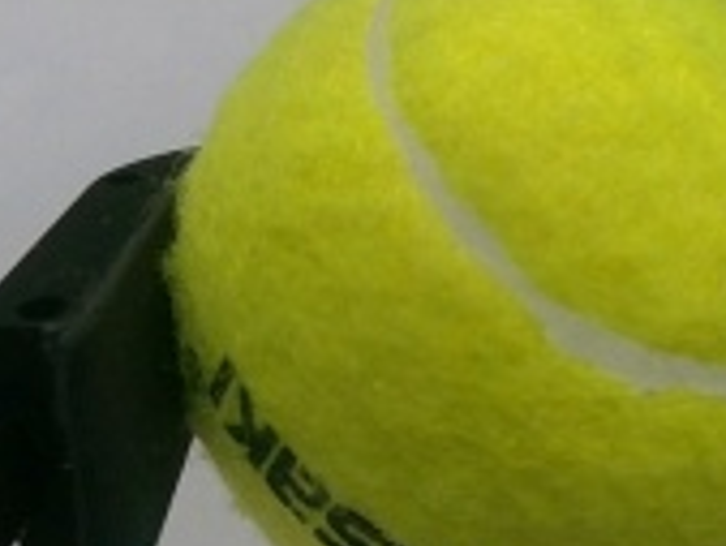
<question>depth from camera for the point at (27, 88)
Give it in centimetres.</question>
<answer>27.5</answer>
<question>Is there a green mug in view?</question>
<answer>No.</answer>
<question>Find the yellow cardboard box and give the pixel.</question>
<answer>Not in view.</answer>
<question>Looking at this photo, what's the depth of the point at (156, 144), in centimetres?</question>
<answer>26.4</answer>
